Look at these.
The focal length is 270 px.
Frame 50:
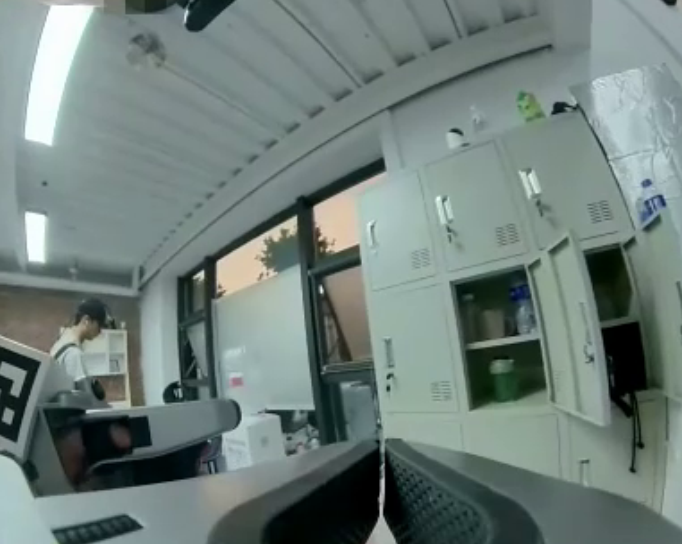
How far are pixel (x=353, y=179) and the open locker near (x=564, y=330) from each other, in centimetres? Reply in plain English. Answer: The distance from pixel (x=353, y=179) to the open locker near (x=564, y=330) is 190 centimetres.
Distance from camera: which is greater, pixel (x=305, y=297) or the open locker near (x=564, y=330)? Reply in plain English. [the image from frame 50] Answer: Seen from the camera, of pixel (x=305, y=297) and the open locker near (x=564, y=330) the further one is pixel (x=305, y=297).
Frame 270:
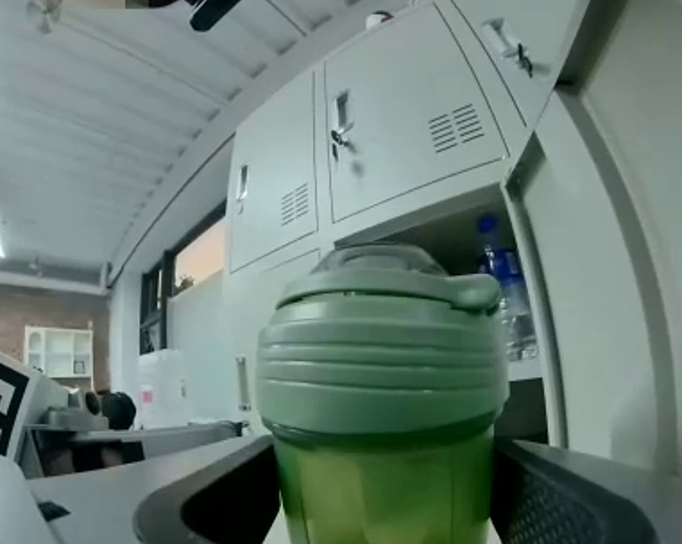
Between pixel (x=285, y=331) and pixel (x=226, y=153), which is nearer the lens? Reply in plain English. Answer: Pixel (x=226, y=153) and pixel (x=285, y=331) differ in depth, and the closer of them is pixel (x=285, y=331).
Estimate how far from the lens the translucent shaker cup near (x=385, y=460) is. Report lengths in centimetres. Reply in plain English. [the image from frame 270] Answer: From where the picture was taken, the translucent shaker cup near (x=385, y=460) is about 5 centimetres away.
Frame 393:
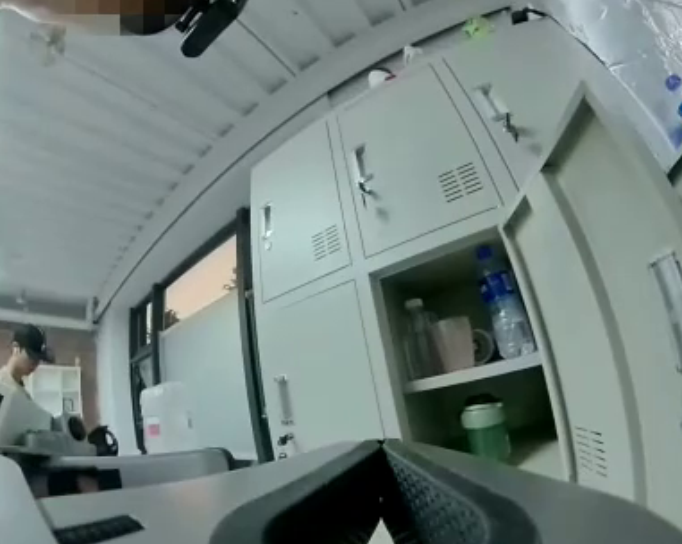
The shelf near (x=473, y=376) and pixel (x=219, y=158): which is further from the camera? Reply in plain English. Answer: Seen from the camera, of the shelf near (x=473, y=376) and pixel (x=219, y=158) the further one is pixel (x=219, y=158).
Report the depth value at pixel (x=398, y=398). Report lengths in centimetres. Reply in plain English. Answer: From the lens, pixel (x=398, y=398) is about 41 centimetres away.
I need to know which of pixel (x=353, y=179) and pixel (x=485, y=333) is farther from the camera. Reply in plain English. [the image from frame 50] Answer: Of the pair pixel (x=353, y=179) and pixel (x=485, y=333), the one farther out is pixel (x=353, y=179).
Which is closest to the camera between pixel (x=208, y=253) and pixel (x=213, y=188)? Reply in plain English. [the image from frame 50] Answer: Weighing pixel (x=208, y=253) against pixel (x=213, y=188) for camera distance, the nearer is pixel (x=213, y=188).
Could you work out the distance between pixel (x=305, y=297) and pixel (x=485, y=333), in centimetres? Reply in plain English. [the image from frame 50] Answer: Between pixel (x=305, y=297) and pixel (x=485, y=333), the distance is 149 centimetres.
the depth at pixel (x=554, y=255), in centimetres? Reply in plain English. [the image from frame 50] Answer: The camera sees pixel (x=554, y=255) at a depth of 54 centimetres.
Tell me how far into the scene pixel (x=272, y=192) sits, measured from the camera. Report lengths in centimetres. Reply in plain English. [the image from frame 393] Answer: Along the camera's viewing axis, pixel (x=272, y=192) is 73 centimetres out.
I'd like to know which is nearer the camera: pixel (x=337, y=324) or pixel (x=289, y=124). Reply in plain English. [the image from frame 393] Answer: Comparing how far pixel (x=337, y=324) and pixel (x=289, y=124) are from the camera, the nearer is pixel (x=337, y=324).
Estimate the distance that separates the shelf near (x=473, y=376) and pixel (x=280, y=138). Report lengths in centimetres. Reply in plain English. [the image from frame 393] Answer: Going straight from the shelf near (x=473, y=376) to pixel (x=280, y=138) covers 169 centimetres.
